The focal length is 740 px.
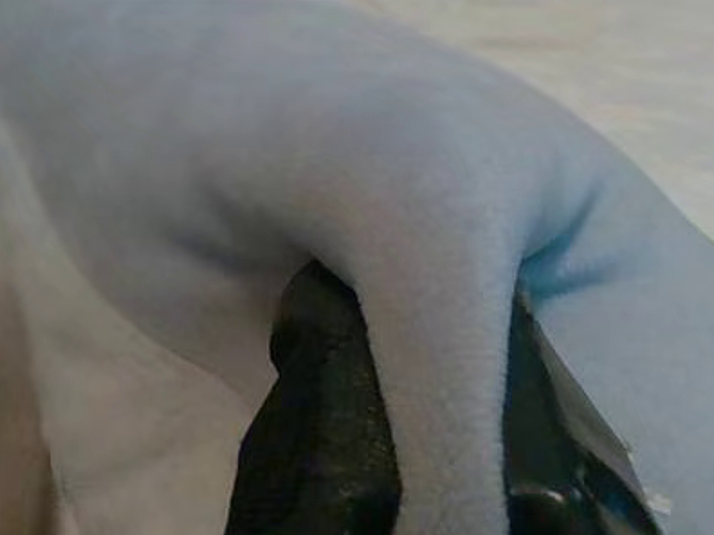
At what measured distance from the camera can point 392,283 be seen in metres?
0.069

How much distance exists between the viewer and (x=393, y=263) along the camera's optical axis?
6.9 centimetres

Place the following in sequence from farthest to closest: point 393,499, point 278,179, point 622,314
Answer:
point 622,314 → point 278,179 → point 393,499

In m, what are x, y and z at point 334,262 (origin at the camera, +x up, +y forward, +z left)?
(0.001, 0.076, 0.002)

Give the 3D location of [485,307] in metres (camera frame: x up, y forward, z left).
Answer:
(-0.003, 0.065, -0.011)

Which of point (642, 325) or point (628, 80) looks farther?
point (628, 80)

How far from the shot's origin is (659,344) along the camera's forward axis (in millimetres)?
113

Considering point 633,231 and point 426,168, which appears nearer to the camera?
point 426,168

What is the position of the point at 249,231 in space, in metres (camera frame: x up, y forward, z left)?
(0.005, 0.104, 0.015)

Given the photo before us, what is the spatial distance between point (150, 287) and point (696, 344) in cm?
9.9

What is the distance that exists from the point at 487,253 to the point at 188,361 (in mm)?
93

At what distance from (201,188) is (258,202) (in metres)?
0.021

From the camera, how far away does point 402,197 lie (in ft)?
0.240

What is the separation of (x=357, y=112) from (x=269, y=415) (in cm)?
3.9

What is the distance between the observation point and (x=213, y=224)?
11.3 cm

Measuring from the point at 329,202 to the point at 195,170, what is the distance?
1.75 inches

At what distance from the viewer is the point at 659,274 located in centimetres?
12.2

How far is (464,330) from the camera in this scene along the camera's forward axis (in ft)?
0.211

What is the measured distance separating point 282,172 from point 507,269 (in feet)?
0.114

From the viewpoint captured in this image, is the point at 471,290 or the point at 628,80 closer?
the point at 471,290

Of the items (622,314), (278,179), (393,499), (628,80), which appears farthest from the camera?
(628,80)

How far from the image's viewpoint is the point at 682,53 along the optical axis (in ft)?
2.049

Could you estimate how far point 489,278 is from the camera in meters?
0.067
